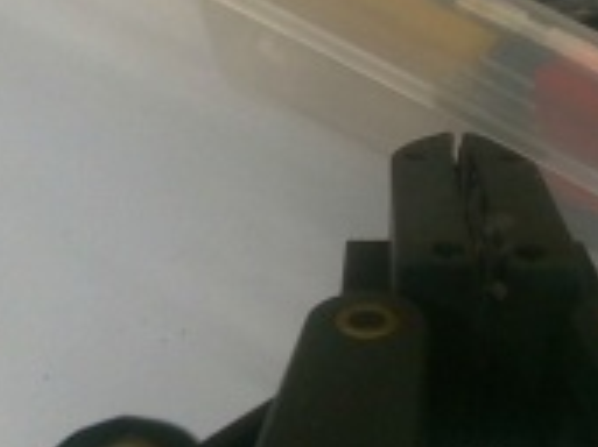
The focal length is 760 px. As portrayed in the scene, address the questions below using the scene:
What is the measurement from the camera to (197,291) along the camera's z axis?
0.185 metres

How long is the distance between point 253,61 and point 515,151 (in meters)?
0.091

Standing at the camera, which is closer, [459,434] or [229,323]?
[459,434]

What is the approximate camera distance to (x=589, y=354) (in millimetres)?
68

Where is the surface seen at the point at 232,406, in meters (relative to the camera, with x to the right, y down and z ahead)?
(-0.014, 0.041, 0.178)

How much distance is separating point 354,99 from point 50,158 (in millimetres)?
79

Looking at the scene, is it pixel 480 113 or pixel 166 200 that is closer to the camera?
pixel 480 113

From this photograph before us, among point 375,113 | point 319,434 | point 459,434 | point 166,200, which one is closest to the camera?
point 319,434

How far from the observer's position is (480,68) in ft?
0.292

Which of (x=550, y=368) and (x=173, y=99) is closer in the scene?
(x=550, y=368)

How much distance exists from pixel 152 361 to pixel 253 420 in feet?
0.368

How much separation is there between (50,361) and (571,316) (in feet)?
0.454

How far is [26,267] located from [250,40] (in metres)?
0.076

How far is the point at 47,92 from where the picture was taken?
200 millimetres

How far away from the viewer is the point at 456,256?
8.2cm

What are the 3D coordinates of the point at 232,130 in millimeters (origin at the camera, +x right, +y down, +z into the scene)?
(-16, -24, 196)

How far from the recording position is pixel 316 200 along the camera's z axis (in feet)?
0.623

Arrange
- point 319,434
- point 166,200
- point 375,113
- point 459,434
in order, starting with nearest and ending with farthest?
1. point 319,434
2. point 459,434
3. point 375,113
4. point 166,200

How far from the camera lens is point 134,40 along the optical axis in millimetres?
203

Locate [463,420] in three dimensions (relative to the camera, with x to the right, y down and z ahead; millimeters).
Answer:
(18, 21, 82)

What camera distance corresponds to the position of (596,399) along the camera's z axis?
0.066 m

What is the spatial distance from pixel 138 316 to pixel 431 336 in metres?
0.116

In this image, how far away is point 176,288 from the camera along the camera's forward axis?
18.6cm
